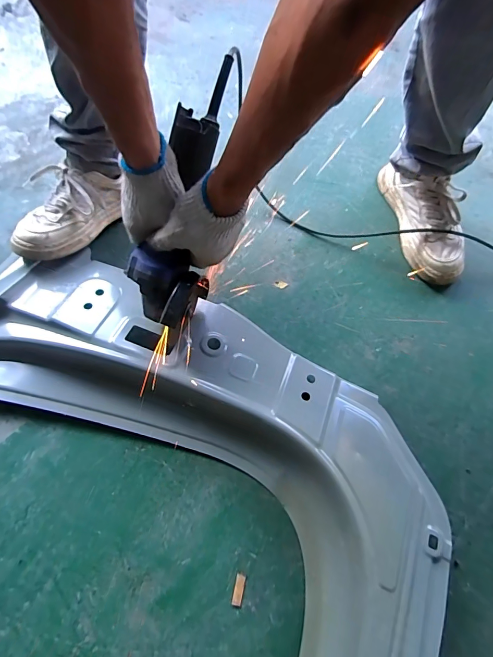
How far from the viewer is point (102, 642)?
0.460m

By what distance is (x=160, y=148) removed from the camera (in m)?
0.393

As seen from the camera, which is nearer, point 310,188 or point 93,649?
point 93,649

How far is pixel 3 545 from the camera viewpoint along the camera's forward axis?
19.43 inches

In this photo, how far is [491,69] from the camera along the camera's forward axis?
1.501ft

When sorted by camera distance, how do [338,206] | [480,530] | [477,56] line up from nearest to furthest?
[477,56]
[480,530]
[338,206]

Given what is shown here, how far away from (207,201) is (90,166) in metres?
0.314

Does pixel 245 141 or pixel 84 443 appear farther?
pixel 84 443

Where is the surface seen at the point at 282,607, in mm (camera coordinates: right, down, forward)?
(47, 366, 479)

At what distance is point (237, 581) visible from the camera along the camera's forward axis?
19.23 inches

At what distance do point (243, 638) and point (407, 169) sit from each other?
0.749 metres

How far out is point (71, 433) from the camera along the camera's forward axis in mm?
545

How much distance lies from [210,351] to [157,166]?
0.257m

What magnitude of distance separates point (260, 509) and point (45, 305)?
23.72 inches

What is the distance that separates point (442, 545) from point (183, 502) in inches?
13.72

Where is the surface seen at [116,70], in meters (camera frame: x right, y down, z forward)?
(-0.110, -0.218, 0.308)

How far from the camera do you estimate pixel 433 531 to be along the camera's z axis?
1.571 feet

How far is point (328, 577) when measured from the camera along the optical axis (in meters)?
0.472

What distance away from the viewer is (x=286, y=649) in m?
0.463

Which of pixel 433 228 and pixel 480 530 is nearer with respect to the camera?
pixel 480 530

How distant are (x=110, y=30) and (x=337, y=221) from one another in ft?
1.673

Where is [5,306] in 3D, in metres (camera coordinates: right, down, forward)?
(-0.356, -0.032, 0.542)

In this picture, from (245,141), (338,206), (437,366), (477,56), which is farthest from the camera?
(338,206)
